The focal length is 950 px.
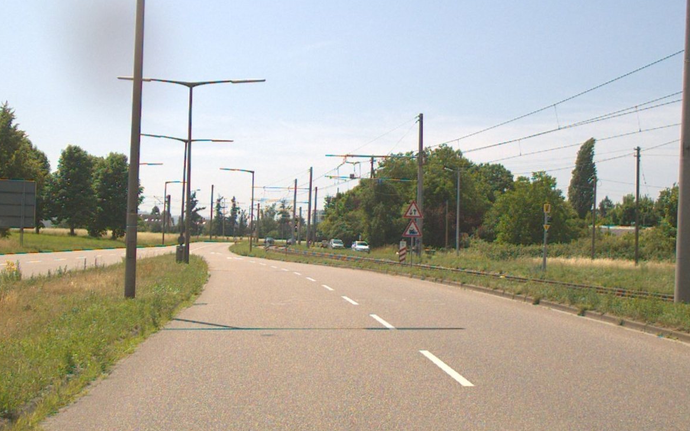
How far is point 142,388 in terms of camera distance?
30.3 ft

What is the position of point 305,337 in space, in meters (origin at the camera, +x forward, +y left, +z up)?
(14.07, 0.58, -1.72)

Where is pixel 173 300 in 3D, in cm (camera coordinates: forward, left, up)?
(2022, 366, -173)

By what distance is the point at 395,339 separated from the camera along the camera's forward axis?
13.8 metres

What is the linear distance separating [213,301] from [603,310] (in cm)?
900

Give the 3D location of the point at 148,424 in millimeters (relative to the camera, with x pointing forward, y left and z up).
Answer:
(7456, 1553, -1581)

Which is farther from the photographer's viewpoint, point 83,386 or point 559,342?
point 559,342

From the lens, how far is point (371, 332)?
48.5 feet

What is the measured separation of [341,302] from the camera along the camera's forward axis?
21630mm

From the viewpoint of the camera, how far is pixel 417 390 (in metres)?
9.30

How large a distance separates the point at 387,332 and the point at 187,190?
3356 cm

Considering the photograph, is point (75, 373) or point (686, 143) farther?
point (686, 143)

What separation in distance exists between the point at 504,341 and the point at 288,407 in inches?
237

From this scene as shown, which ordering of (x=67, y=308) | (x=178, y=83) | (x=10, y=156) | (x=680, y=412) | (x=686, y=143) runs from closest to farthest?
1. (x=680, y=412)
2. (x=67, y=308)
3. (x=686, y=143)
4. (x=178, y=83)
5. (x=10, y=156)

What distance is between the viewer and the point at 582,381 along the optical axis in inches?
400

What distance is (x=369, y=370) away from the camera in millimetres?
10742

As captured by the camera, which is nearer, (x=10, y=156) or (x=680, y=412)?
(x=680, y=412)

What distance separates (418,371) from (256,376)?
1.81m

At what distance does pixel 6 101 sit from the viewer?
6925 centimetres

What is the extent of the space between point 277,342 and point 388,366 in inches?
111

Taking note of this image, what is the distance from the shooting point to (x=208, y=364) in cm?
1103

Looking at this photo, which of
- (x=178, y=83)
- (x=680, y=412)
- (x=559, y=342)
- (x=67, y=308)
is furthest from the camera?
(x=178, y=83)

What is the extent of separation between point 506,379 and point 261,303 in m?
11.9
